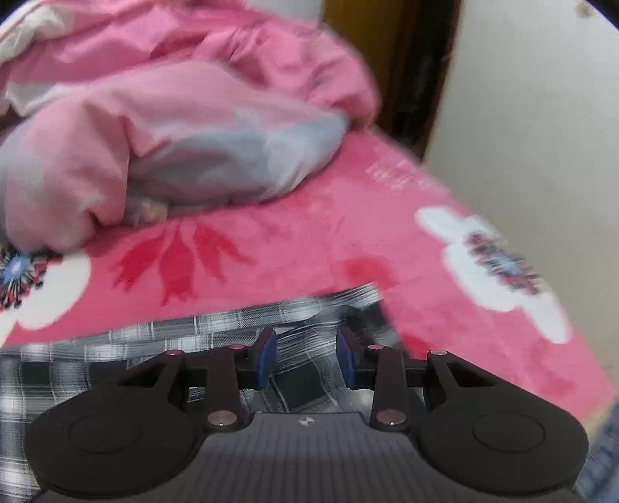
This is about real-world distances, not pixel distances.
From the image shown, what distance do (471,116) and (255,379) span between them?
150.4cm

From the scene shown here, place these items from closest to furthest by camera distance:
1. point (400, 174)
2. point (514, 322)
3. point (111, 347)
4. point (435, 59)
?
point (111, 347) < point (514, 322) < point (400, 174) < point (435, 59)

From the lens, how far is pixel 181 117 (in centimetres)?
22.6

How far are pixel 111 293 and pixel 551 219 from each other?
1.21 m

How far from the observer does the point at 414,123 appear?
6.386 feet

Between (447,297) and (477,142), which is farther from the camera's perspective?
(477,142)

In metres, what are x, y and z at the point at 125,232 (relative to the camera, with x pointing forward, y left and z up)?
(0.248, 0.186, 0.035)

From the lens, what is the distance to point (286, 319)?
203mm

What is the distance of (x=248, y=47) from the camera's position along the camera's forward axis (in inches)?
16.83

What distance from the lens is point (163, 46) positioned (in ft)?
1.08

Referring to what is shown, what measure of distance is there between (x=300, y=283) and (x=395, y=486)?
20.2 cm

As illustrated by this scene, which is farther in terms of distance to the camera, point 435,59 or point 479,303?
point 435,59

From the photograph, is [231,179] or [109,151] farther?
[231,179]

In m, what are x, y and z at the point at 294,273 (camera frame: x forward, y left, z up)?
(0.242, 0.013, -0.006)

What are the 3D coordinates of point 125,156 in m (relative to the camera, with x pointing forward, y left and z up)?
(0.200, 0.159, 0.096)

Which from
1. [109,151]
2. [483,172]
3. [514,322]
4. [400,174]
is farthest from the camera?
[483,172]

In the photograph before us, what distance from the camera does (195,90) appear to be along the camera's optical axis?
0.25 meters

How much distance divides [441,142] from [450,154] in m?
0.11

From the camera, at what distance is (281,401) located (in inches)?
6.19

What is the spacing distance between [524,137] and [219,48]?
1.12 meters

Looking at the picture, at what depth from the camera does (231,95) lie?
0.30 meters

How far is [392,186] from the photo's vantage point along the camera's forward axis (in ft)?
1.32

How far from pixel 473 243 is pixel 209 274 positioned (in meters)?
0.30
